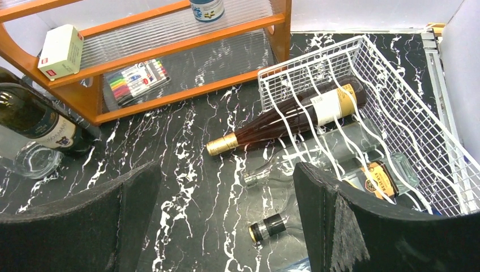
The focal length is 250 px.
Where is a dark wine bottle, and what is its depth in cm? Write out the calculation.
Location: (29, 116)
Edges: (24, 135), (48, 104)
Apparent size = √((48 - 24)² + (135 - 104)²) = 39 px
Physical size ≈ 7.1 cm
Distance from the camera = focal length × physical size / apparent size = 250 × 7.1 / 39 = 45.5 cm
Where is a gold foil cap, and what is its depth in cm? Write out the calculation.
Location: (225, 143)
Edges: (208, 150), (236, 139)
Apparent size = √((236 - 208)² + (150 - 139)²) = 30 px
Physical size ≈ 6.0 cm
Distance from the camera = focal length × physical size / apparent size = 250 × 6.0 / 30 = 50.0 cm
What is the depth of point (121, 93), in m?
0.598
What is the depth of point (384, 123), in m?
0.501
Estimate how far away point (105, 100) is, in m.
0.630
